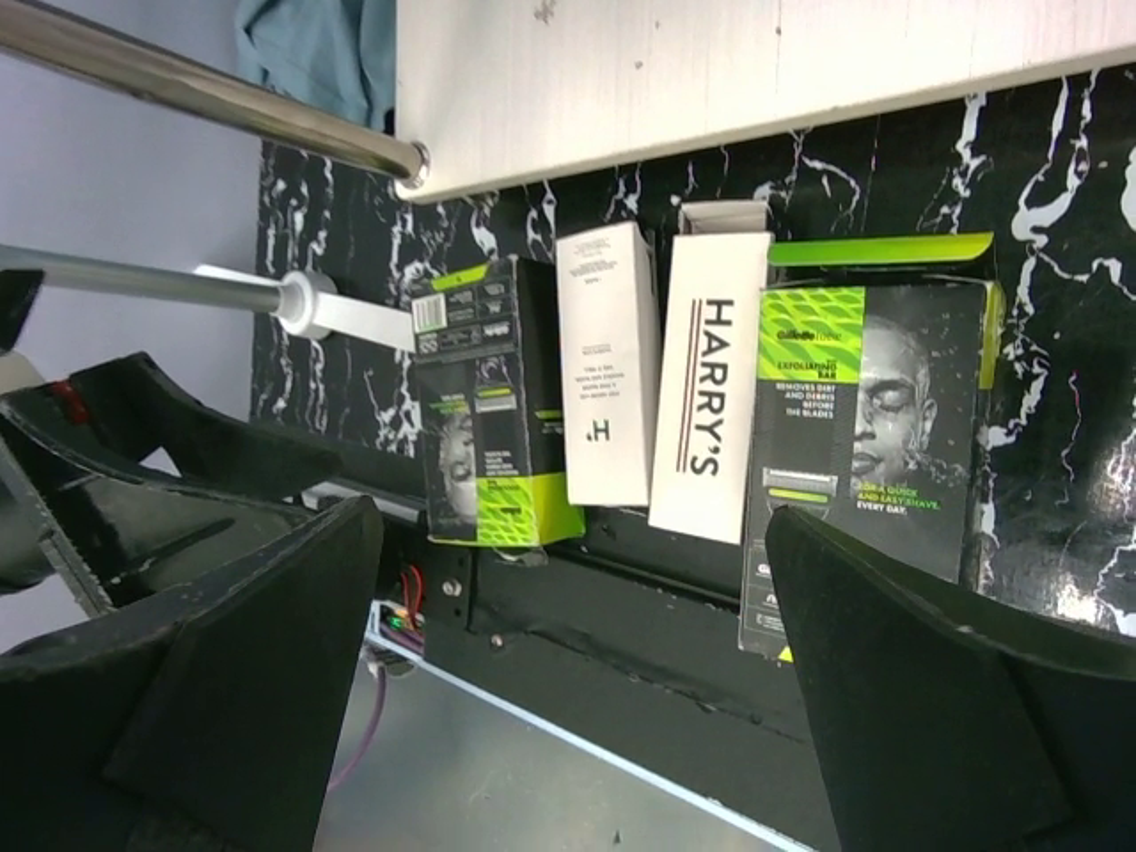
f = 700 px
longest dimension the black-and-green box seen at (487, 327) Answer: 179 millimeters
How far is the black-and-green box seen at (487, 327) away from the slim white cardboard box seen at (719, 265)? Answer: 153 millimeters
